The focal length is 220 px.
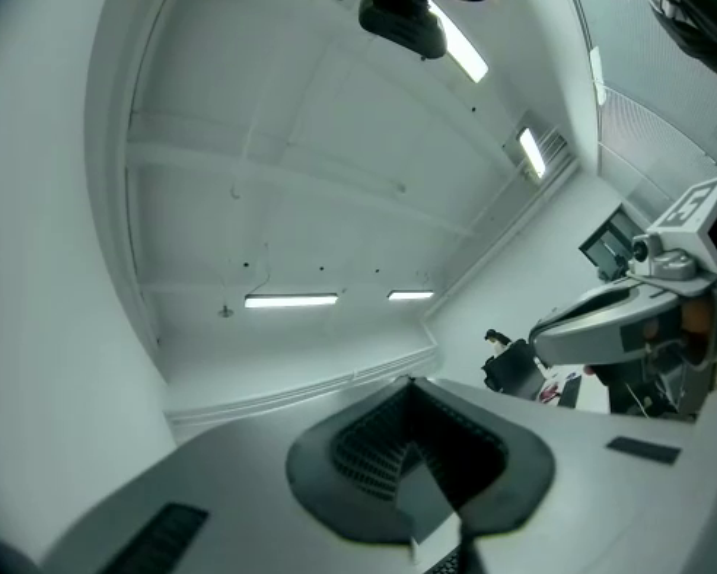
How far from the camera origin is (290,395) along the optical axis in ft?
10.21

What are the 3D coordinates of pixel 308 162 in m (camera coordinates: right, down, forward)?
(-0.562, -1.277, 2.117)

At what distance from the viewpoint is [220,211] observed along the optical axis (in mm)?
2160

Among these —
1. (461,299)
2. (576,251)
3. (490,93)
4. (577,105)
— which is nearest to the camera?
(577,105)

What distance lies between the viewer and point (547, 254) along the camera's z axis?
3.07 metres

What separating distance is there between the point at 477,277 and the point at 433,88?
3653mm

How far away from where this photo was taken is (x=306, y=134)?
6.224 ft

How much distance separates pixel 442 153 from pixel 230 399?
4.46 metres

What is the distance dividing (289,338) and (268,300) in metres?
1.47

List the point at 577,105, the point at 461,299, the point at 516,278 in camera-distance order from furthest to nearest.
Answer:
1. the point at 461,299
2. the point at 516,278
3. the point at 577,105

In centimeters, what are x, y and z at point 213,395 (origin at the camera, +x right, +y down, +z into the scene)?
(-204.3, 148.5, 274.1)

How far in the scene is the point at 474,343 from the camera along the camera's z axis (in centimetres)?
426.3

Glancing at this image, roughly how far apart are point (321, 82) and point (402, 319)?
478.3 cm

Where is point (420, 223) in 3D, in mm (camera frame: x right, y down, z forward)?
(1008, -1061, 3455)

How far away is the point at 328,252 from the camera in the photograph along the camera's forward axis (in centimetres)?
321.7

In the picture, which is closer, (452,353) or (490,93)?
(490,93)

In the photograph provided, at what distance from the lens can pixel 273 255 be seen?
287.3 centimetres

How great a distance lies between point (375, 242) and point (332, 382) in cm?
233.9

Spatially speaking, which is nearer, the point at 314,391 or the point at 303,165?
the point at 303,165

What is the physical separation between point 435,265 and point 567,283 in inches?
107.03

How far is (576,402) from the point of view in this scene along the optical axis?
0.73 meters

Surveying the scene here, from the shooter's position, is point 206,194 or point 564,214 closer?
point 206,194

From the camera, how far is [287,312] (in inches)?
148.83
